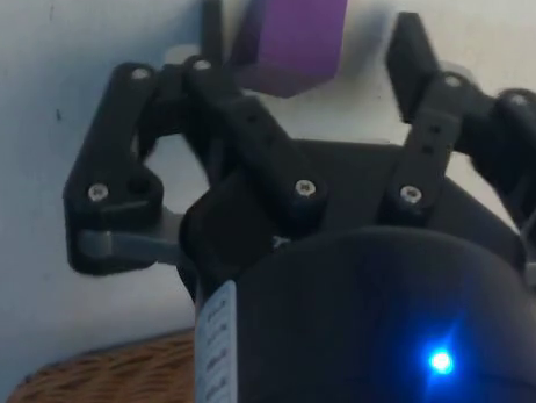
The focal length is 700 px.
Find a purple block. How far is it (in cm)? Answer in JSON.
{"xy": [288, 43], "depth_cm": 22.4}
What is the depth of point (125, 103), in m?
0.17
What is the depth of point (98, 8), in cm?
24.1
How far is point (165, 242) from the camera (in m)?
0.15
